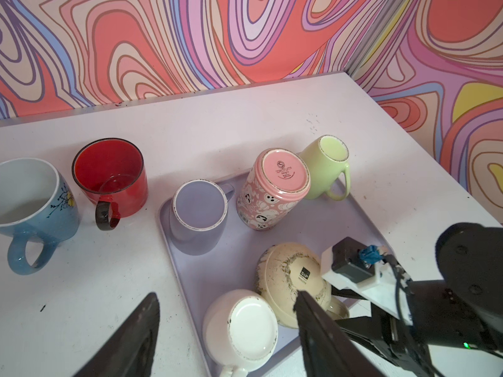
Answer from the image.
In image coordinates, the pink mug at (277, 183) lies on the following side of the gripper: right.
Carrying the blue mug at (19, 198) to the lavender mug at (199, 202) means a horizontal move to the right in the frame.
Vertical direction of the lavender mug at (199, 202) from the white mug at (239, 322) in the frame: up
Horizontal side of the fingertips where the white mug at (239, 322) appears: right
Compared with the white mug at (239, 322), the red mug at (107, 169) sits to the left in the photo.
Vertical direction of the pink mug at (277, 183) from the white mug at (239, 322) in the frame: up
